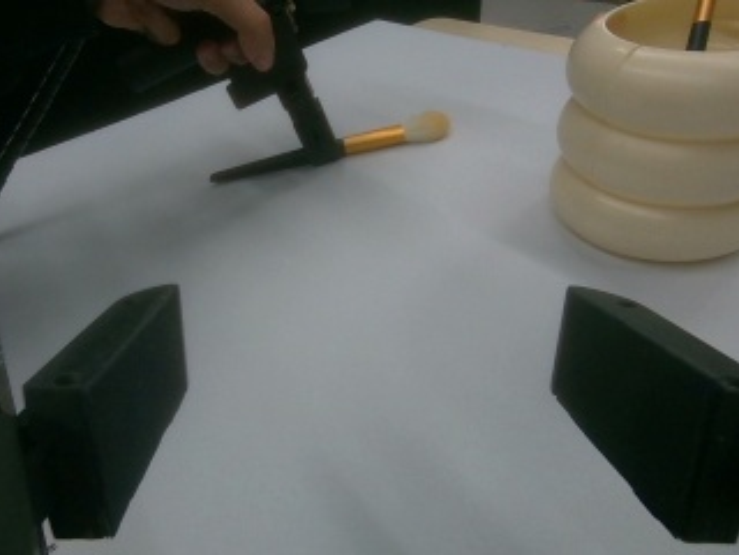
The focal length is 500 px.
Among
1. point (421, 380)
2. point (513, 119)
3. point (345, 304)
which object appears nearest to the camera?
point (421, 380)

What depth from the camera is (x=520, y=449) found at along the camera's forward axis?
0.194 meters

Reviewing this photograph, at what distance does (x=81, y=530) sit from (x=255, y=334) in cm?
18.7

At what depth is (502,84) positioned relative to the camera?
449 millimetres

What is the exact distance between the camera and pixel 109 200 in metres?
0.368

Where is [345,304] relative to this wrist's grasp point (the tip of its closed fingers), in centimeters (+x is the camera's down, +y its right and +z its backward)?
(0.7, -1.1, -14.9)

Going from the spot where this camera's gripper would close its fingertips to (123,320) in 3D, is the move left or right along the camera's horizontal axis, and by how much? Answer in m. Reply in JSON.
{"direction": "left", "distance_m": 0.038}

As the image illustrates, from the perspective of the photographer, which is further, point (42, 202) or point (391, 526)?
point (42, 202)

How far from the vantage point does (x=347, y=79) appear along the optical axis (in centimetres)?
49.4

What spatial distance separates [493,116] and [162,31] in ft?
0.819

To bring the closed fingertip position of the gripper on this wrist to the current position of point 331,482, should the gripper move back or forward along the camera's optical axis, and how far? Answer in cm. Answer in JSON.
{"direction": "forward", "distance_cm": 7.7}

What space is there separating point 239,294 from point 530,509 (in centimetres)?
17.5

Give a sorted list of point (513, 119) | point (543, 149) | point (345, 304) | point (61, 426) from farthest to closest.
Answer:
point (513, 119), point (543, 149), point (345, 304), point (61, 426)

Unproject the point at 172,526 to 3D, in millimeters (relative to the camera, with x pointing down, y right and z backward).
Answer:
(93, -74, -180)

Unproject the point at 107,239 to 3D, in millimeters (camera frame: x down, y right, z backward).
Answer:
(-26, -179, -327)

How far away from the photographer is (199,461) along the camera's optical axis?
0.656 feet

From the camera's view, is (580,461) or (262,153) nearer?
(580,461)

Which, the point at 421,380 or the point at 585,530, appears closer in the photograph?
the point at 585,530

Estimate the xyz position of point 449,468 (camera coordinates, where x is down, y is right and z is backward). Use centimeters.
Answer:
(7.1, 2.9, -19.1)

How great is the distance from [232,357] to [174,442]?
0.049m

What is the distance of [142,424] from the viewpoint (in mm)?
76

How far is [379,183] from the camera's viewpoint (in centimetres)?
34.8

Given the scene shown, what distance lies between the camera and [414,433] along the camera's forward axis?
203 millimetres

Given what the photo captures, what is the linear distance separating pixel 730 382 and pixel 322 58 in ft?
1.799

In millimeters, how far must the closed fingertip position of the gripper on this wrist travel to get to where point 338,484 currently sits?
105

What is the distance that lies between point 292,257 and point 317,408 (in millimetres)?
108

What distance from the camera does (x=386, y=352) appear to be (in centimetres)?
23.5
